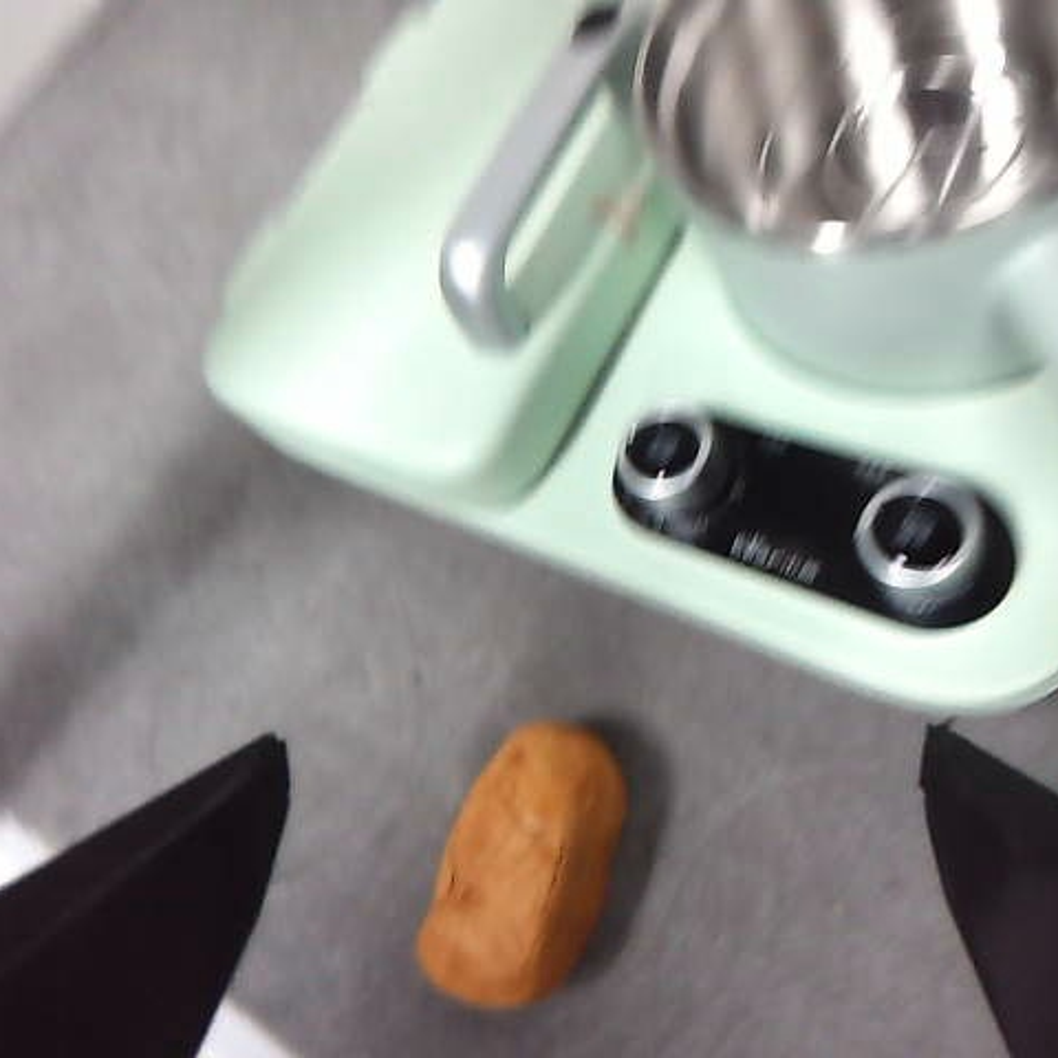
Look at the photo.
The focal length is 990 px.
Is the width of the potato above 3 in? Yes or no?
No

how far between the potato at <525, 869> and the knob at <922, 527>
6.4 in

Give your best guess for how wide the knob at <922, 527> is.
1.4 in

